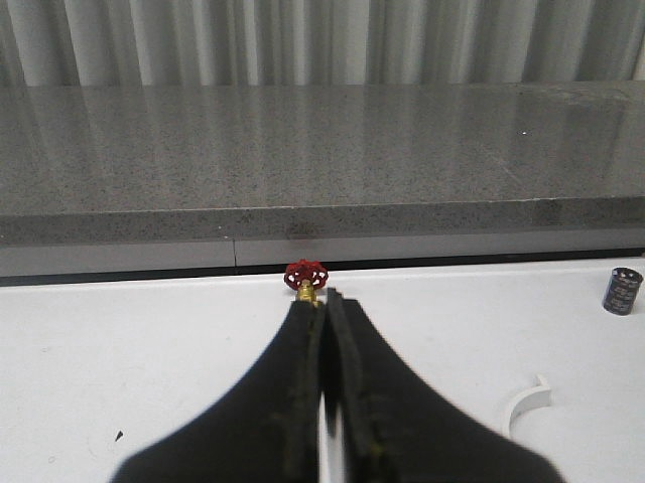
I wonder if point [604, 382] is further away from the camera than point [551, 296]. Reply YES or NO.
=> NO
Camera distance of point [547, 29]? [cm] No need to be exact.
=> 114 centimetres
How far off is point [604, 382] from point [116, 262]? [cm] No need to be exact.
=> 54 centimetres
